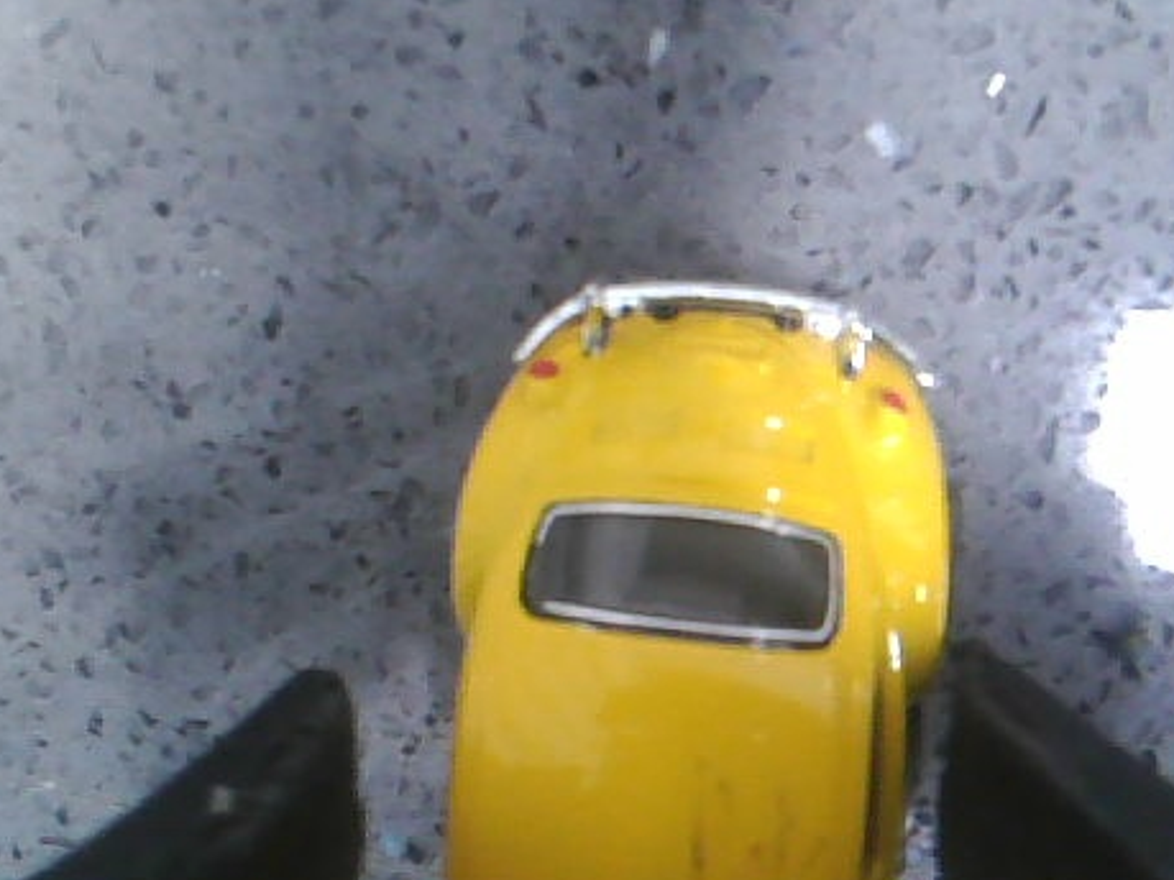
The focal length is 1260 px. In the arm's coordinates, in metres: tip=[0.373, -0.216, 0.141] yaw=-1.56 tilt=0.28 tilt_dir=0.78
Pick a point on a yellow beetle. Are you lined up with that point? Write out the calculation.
Yellow beetle: at (702, 535)
Spot straight below the gripper: (634, 816)
Gap right in the image: about 0.006 m
Gap up in the image: about 0.029 m
Image right, in the arm's axes = (cos(yaw), sin(yaw)) = (cos(-1.56), sin(-1.56)) = (0.011, -1.000)
Image up, in the arm's axes = (-sin(yaw), cos(yaw)) = (1.000, 0.011)
Move = gap right * image right + gap up * image up = 0.006 * (0.011, -1.000) + 0.029 * (1.000, 0.011) = (0.029, -0.006) m
Goal = tip + move = (0.373, -0.216) + (0.029, -0.006) = (0.402, -0.222) m
Distance to move = sqrt(0.029^2 + (-0.006)^2) = 0.030 m
Lined up (within 0.02 m)? 0.030 >= 0.02, so no
